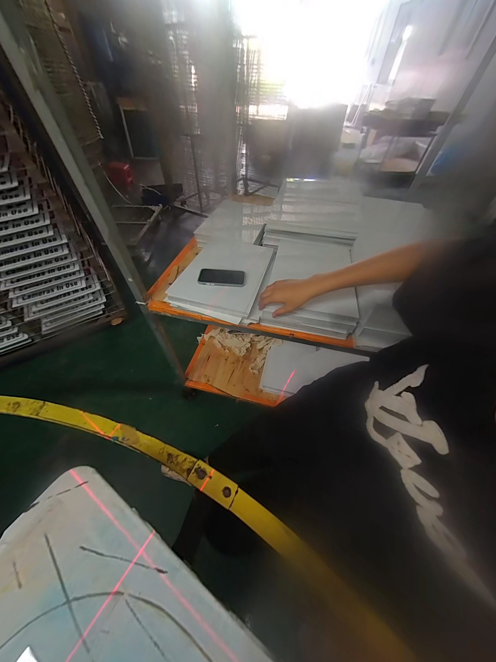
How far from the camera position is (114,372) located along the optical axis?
1.37 meters

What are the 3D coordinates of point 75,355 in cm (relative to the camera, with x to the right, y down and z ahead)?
(-109.9, 15.5, 133.9)

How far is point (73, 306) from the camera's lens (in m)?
1.26

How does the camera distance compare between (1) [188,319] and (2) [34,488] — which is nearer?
(1) [188,319]

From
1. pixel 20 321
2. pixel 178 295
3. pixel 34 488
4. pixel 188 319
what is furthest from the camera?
pixel 34 488

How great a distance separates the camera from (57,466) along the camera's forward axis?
142.0cm

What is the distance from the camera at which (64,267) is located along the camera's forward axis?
43.97 inches

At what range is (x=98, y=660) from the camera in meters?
0.22

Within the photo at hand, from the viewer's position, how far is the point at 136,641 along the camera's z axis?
0.23 metres

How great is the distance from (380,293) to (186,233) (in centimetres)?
247.4

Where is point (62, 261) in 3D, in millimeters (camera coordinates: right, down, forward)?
(-972, -363, 1098)

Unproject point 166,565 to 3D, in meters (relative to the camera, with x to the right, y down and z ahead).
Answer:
(-0.103, 0.297, 0.266)

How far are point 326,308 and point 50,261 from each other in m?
1.35

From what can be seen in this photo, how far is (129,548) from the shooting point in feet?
0.91

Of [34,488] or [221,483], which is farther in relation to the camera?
[34,488]

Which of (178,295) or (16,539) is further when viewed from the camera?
(178,295)

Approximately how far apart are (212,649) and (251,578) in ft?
1.03

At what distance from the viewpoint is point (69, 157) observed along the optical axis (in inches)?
15.10

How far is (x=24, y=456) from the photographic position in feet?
4.51

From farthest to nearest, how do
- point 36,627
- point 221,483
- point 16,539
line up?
1. point 221,483
2. point 16,539
3. point 36,627

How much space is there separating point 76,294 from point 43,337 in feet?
1.08

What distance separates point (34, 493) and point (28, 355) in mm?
821

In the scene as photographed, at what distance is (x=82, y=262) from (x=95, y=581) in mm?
1342
